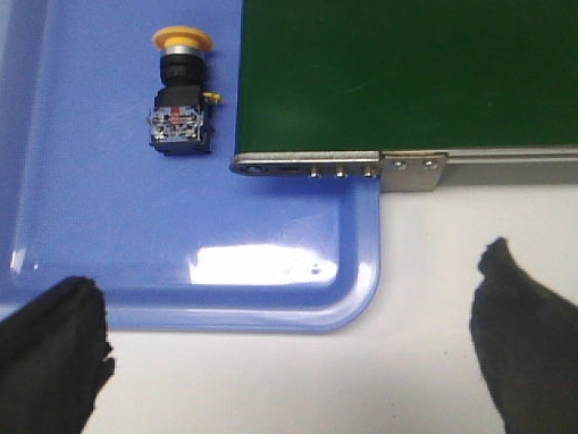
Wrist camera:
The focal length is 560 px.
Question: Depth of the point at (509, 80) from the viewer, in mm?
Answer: 282 mm.

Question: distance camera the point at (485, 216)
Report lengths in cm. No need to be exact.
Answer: 33 cm.

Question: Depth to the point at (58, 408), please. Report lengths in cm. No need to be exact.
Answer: 9 cm.

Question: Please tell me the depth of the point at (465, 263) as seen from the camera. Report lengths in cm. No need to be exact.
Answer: 33 cm.

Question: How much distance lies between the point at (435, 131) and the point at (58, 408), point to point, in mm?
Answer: 231 mm.

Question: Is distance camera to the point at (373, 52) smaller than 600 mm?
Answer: Yes.

